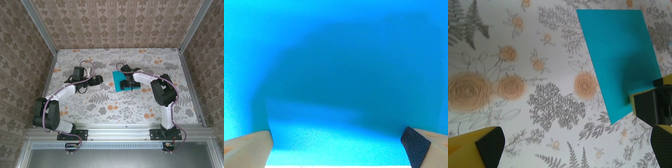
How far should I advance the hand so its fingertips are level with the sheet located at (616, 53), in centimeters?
20.7
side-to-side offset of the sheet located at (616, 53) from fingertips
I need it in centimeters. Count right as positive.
7.6
